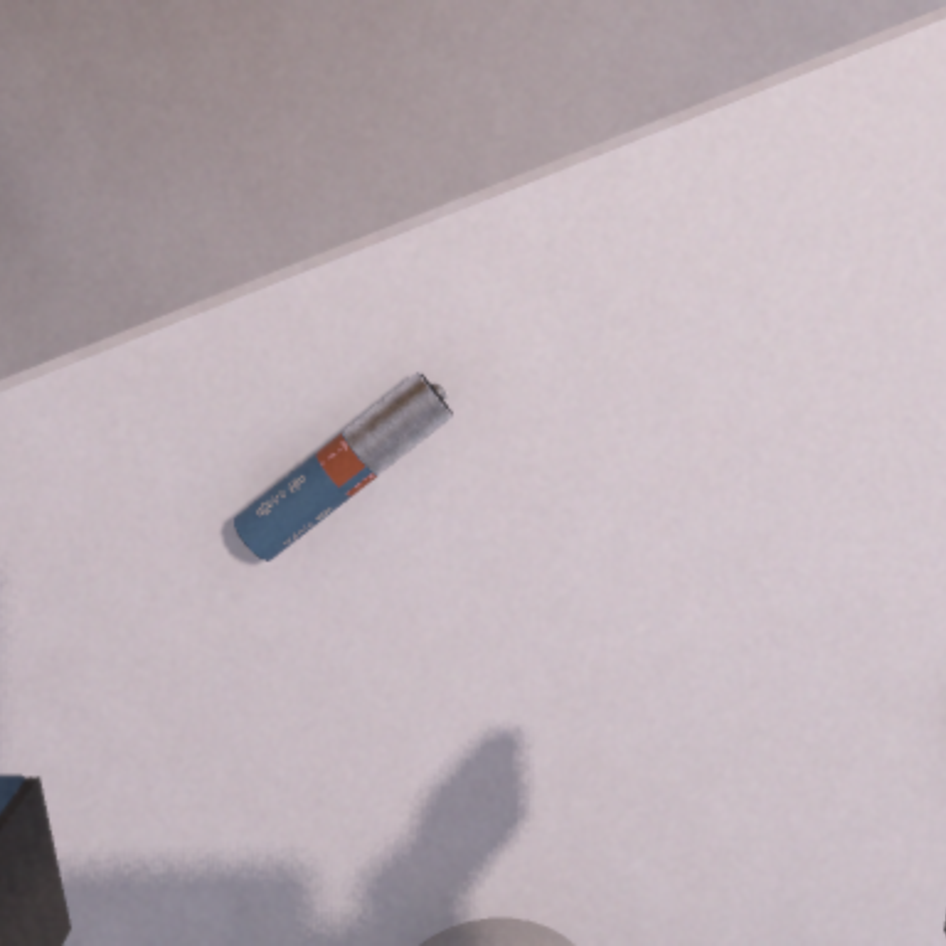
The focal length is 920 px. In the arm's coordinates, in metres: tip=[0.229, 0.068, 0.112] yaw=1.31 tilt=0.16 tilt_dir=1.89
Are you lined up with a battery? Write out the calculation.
Battery: pixel (343, 466)
Going straight down, the gripper lands at: (442, 574)
Gap right in the image ≈ -0.017 m
Gap up in the image ≈ 0.025 m
Image right, in the arm's axes = (cos(yaw), sin(yaw)) = (cos(1.31), sin(1.31)) = (0.258, 0.966)
Image up, in the arm's axes = (-sin(yaw), cos(yaw)) = (-0.966, 0.258)
Move = gap right × image right + gap up × image up = -0.017 × (0.258, 0.966) + 0.025 × (-0.966, 0.258) = (-0.029, -0.010) m
Target = tip + move = (0.229, 0.068) + (-0.029, -0.010) = (0.200, 0.058) m
Distance to move = √((-0.029)² + (-0.010)²) = 0.031 m
Lined up (within 0.02 m)? 0.031 ≥ 0.02, so no
